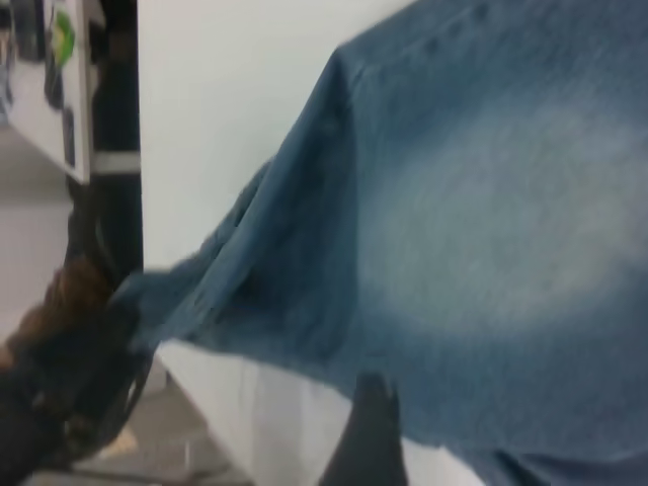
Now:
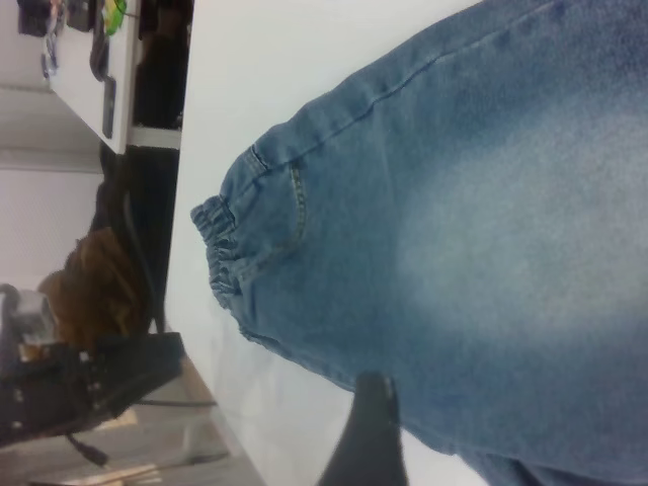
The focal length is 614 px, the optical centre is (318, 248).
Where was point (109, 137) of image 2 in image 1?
[73, 167]
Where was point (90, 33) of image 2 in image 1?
[42, 64]
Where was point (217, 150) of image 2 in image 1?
[177, 170]
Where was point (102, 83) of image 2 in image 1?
[59, 114]
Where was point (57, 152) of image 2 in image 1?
[23, 186]
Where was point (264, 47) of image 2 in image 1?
[209, 65]
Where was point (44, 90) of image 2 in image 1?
[3, 127]
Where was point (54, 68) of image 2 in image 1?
[9, 103]
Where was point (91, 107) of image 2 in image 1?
[51, 140]
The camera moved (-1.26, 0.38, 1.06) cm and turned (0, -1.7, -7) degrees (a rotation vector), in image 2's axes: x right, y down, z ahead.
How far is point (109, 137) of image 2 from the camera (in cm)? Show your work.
Match in image 1: (73, 167)
Lens distortion: small
Without the rotation = (73, 167) rotated by (0, 1.7, 7) degrees = (105, 140)
Parallax in x = 105 − 109 = -4 px, too small to triangulate
Depth by eye ≈ 167.0 cm
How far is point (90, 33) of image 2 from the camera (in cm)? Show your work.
Match in image 1: (42, 64)
Lens distortion: small
Without the rotation = (42, 64) rotated by (0, 1.7, 7) degrees = (88, 35)
Parallax in x = 88 − 90 = -2 px, too small to triangulate
Depth by eye ≈ 182.2 cm
